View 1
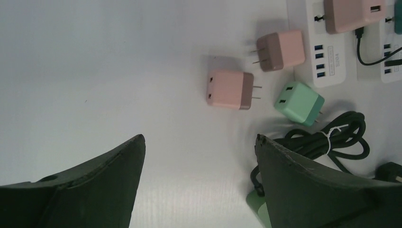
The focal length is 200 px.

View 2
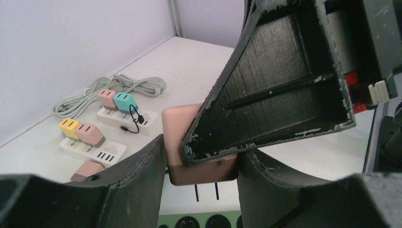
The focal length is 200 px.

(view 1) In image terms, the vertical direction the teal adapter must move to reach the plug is up.
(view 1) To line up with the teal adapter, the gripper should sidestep right.
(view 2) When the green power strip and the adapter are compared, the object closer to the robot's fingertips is the green power strip.
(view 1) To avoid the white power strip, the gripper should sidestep left.
